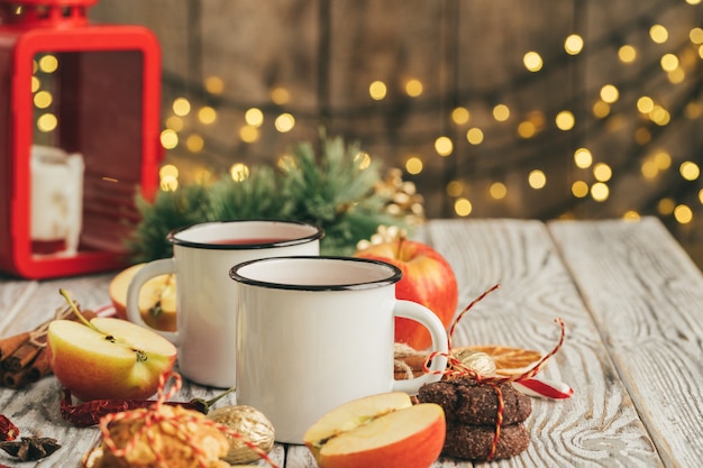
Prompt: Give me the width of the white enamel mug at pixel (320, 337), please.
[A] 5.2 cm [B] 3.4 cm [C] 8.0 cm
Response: [C] 8.0 cm

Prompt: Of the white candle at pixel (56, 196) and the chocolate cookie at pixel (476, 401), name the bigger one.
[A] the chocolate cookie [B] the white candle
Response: [B] the white candle

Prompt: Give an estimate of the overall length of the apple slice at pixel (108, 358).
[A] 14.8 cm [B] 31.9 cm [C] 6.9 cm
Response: [C] 6.9 cm

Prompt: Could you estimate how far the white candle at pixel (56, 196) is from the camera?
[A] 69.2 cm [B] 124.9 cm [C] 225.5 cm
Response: [B] 124.9 cm

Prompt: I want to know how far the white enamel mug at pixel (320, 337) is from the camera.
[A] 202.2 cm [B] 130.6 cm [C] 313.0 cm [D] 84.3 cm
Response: [D] 84.3 cm

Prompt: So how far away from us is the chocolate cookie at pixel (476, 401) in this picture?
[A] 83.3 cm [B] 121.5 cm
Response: [A] 83.3 cm

